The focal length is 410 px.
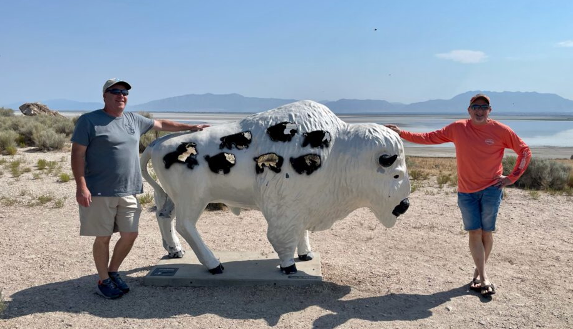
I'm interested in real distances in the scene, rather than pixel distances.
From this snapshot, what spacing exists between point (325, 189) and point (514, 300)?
227 centimetres

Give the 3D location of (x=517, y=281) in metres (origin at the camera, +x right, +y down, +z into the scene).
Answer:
(2.65, 1.35, 4.60)

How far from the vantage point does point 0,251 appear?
5451 mm

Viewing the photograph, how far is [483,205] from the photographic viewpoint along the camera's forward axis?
13.4 feet

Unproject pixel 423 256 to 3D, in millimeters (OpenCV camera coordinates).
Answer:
(1843, 1239, 5456)

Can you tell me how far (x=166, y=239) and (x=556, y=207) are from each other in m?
7.43

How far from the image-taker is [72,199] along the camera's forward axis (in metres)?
8.17

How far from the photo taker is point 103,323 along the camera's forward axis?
3.59 metres

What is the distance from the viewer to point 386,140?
3983 mm

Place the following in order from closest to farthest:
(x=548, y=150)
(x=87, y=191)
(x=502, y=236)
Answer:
(x=87, y=191) → (x=502, y=236) → (x=548, y=150)

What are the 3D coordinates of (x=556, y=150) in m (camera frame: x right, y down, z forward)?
(17.35, -0.90, 25.83)

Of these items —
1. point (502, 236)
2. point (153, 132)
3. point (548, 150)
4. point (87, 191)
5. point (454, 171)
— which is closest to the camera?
point (87, 191)

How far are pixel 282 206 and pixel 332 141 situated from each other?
824 millimetres

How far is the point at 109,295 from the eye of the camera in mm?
4048

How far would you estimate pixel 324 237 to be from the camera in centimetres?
627

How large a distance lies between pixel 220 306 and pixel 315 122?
2.03m

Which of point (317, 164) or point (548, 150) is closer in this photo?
point (317, 164)

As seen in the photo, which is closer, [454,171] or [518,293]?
[518,293]

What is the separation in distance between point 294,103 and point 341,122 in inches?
20.8

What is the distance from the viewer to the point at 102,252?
400 cm

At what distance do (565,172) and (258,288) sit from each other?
9883 mm

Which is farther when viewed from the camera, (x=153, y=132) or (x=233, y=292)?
(x=153, y=132)

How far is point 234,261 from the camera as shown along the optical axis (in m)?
4.89
